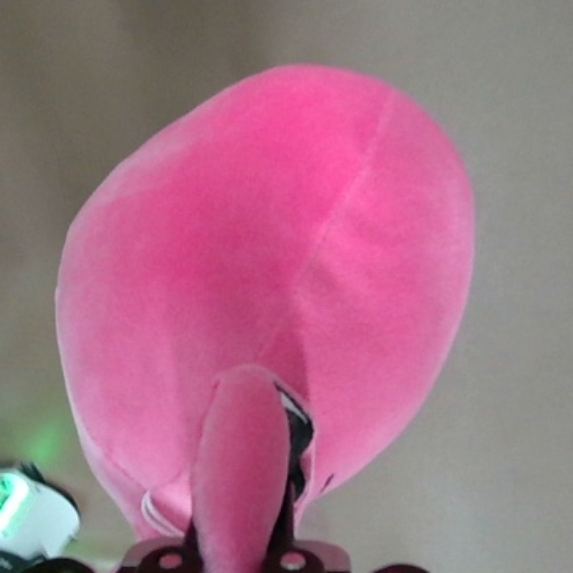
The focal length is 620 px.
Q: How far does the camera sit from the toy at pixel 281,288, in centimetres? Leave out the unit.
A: 16.9
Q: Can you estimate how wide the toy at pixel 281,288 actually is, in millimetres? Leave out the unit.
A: 131
